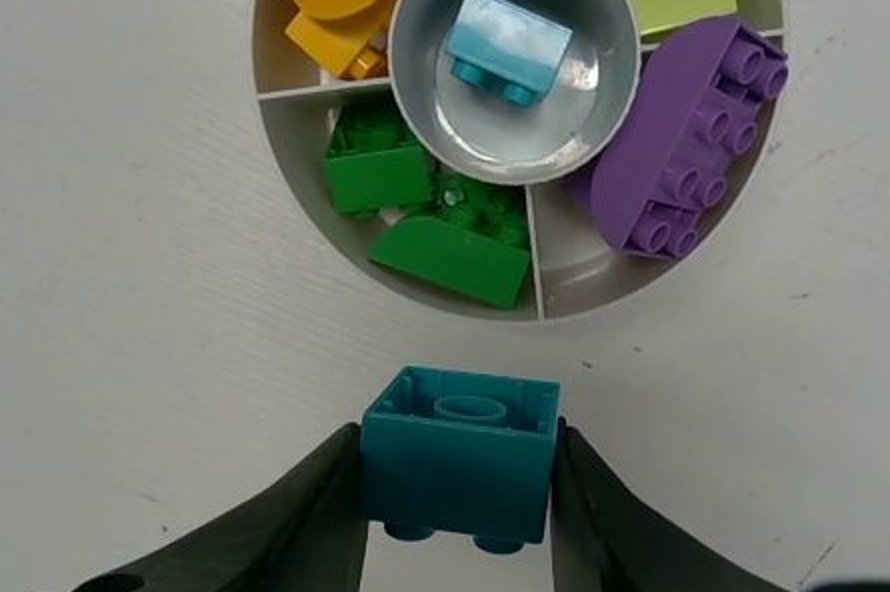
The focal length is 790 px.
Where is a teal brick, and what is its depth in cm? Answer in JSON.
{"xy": [459, 443], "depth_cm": 12.6}
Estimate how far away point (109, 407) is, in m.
0.350
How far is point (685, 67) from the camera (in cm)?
19.5
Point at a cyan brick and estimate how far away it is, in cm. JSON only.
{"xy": [511, 43], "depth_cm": 21.5}
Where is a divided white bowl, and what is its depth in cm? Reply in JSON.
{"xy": [305, 203], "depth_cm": 23.0}
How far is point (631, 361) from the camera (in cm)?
33.4
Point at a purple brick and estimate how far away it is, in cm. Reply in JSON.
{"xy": [685, 143], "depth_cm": 19.9}
